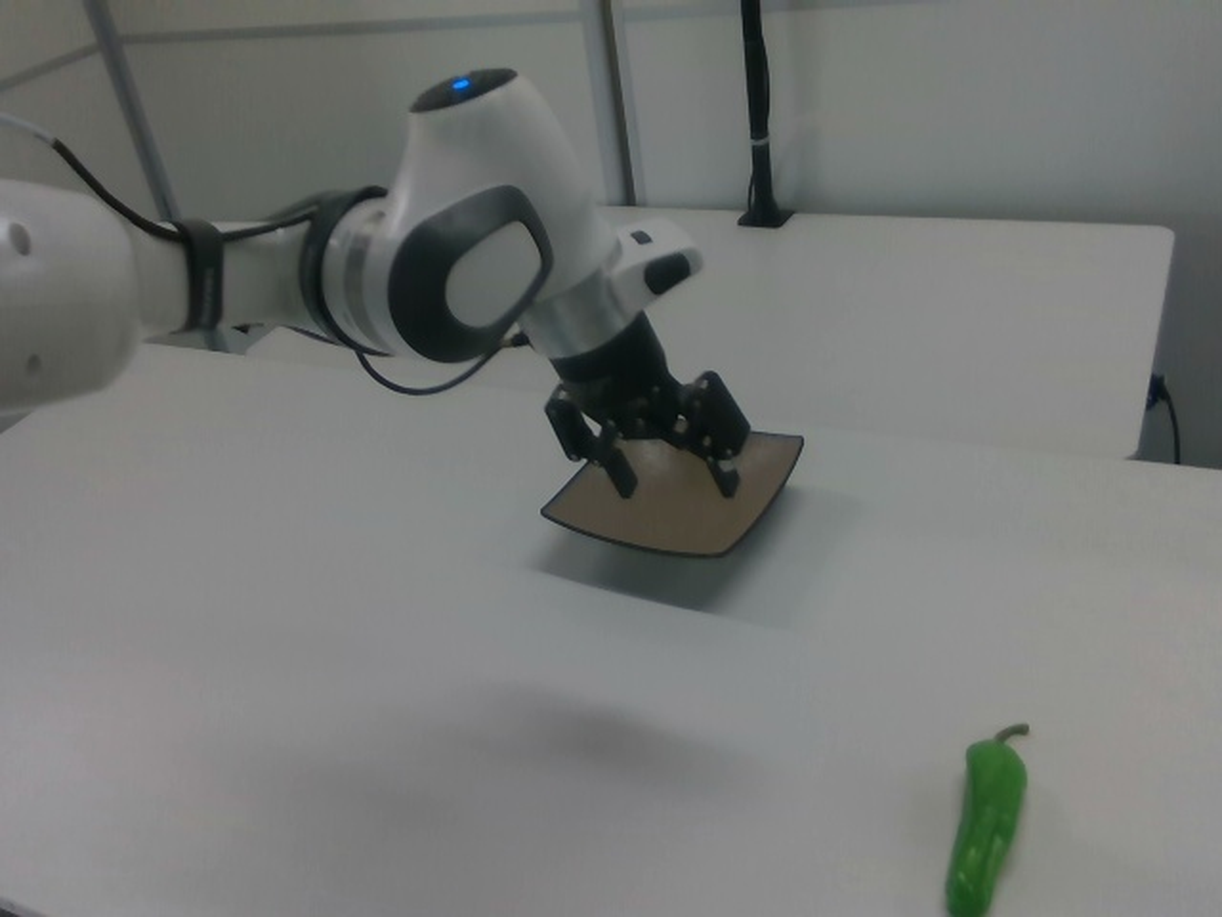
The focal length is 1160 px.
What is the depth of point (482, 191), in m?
0.672
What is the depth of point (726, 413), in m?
0.811
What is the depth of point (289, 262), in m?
0.717
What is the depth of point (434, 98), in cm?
68.8
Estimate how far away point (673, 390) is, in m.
0.816
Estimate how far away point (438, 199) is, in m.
0.661
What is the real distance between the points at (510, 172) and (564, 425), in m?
0.239
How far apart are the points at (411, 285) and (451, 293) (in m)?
0.023
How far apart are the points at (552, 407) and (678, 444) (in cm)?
10.2
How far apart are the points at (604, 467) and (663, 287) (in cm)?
17.9
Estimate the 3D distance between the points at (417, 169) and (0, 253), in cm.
24.4
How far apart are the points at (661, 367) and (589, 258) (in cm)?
10.8
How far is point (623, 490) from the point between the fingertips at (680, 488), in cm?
4.6
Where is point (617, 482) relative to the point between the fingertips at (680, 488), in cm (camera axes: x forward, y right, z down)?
0.8, -4.9, -0.4
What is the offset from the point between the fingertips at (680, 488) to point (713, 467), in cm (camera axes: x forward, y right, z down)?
-5.2, 2.0, -1.7
